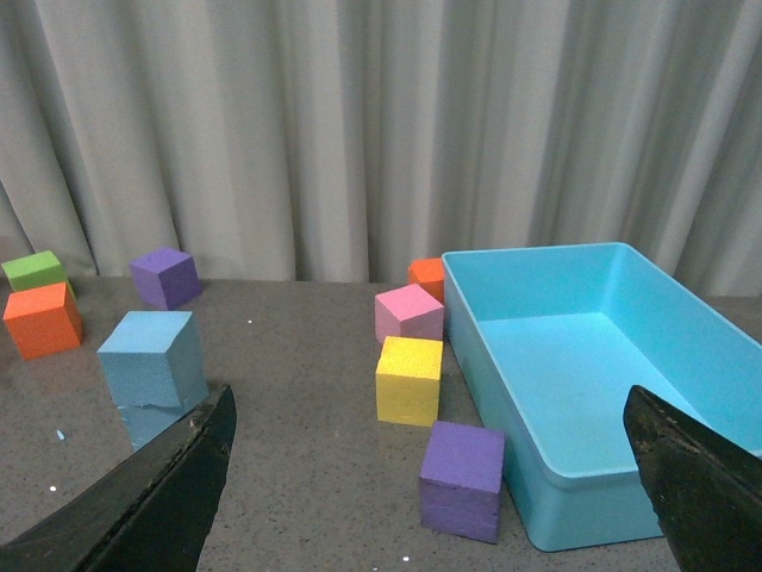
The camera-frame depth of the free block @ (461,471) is 345 millimeters.
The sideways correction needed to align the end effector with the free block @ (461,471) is 50 millimeters to the right.
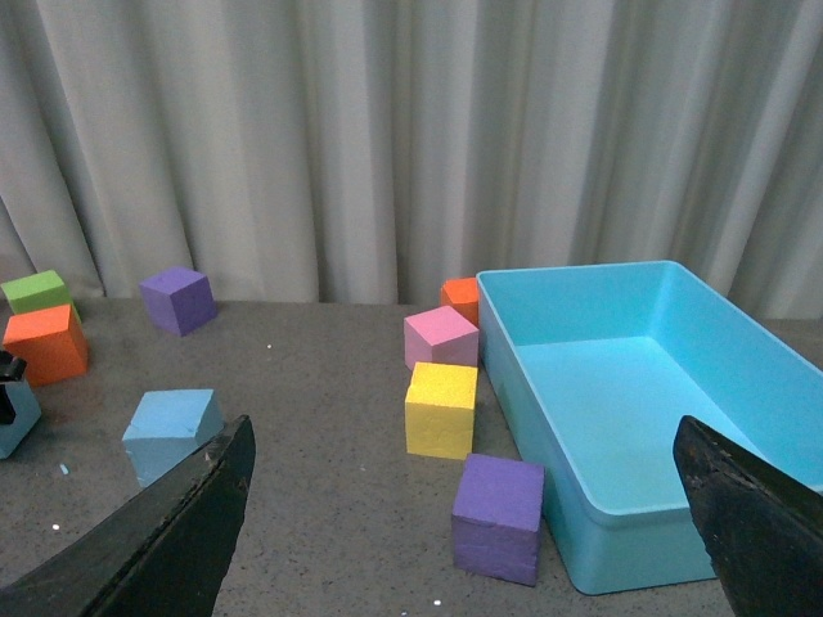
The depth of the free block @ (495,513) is 341 millimeters.
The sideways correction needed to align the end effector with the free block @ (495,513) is 47 millimeters to the right.
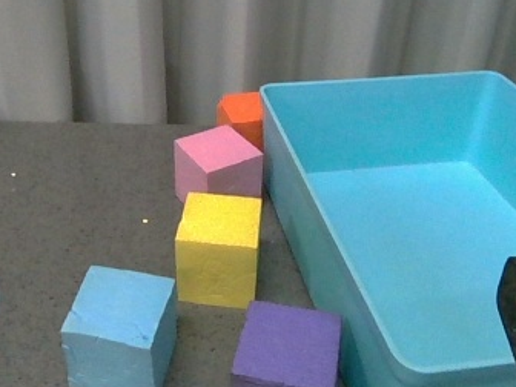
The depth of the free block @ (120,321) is 383 millimeters.
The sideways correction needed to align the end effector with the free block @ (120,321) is 49 millimeters to the left.
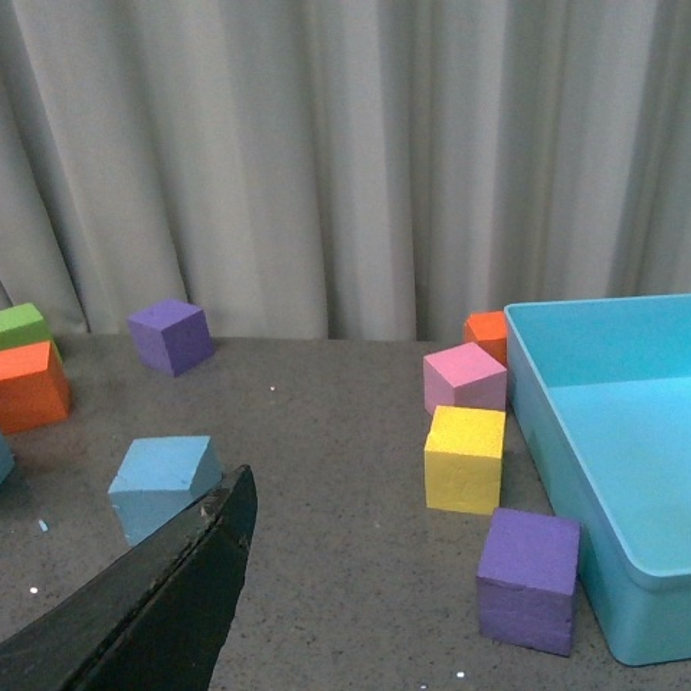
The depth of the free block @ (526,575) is 341 millimeters.
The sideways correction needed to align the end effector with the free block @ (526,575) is 47 millimeters to the right.
